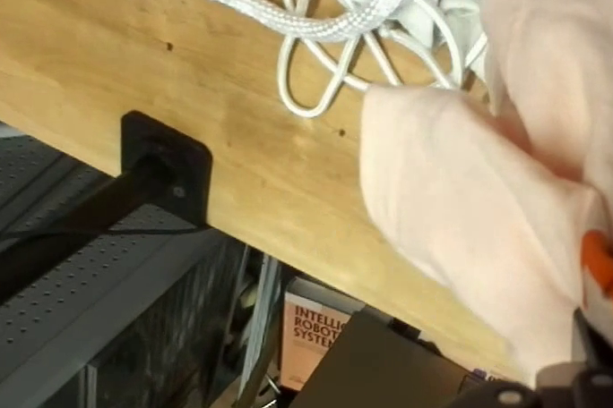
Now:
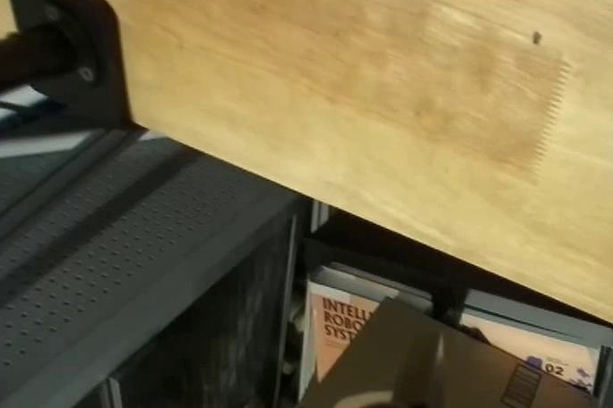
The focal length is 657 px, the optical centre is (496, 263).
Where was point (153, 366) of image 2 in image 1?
[123, 351]
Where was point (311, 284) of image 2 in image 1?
[287, 294]
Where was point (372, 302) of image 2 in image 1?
[342, 314]
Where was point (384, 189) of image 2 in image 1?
[409, 300]
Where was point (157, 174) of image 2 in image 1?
hidden
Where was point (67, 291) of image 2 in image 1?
[46, 280]
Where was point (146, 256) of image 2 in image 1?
[119, 247]
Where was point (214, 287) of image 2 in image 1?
[180, 277]
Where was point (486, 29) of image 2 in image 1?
hidden
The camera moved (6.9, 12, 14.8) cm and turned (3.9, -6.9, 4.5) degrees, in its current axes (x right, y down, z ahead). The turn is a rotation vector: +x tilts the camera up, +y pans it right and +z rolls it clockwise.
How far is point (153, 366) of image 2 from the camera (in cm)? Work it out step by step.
Same point in image 1: (123, 351)
Lens distortion: small
Corrected for the turn = (123, 351) rotated by (-3.9, 6.9, -4.5) degrees = (227, 415)
Disparity in x = 227 - 153 = 74 px
Pixels from centre = 227 - 496 = -269 px
Depth = (focal length × move right - pixels from centre × move ahead) / disparity = (657 × 6.9 - (-269) × 14.8) / 74 = (4533.3 - (-3981.2)) / 74 = 8514.5 / 74 = 115.1 cm
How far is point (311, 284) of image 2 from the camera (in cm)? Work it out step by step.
Same point in image 1: (287, 294)
Lens distortion: small
Corrected for the turn = (287, 294) rotated by (-3.9, 6.9, -4.5) degrees = (375, 350)
Disparity in y = 350 - 284 = 66 px
Pixels from centre = 350 - 263 = 87 px
Depth = (focal length × move down - pixels from centre × move ahead) / disparity = (657 × 12 - 87 × 14.8) / 66 = (7884 - 1287.6) / 66 = 6596.4 / 66 = 99.9 cm
